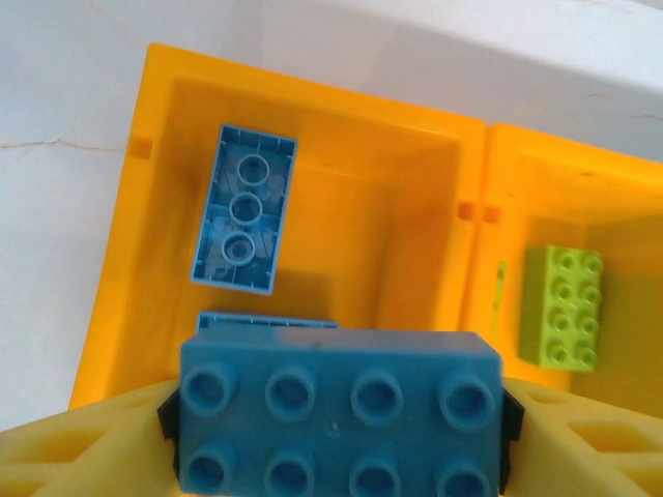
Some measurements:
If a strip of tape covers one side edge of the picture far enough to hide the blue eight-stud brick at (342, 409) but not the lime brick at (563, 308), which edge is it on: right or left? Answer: Left.
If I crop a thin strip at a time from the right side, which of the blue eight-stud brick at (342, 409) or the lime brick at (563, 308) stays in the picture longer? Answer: The blue eight-stud brick.
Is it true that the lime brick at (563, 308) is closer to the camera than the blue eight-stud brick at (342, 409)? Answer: No.
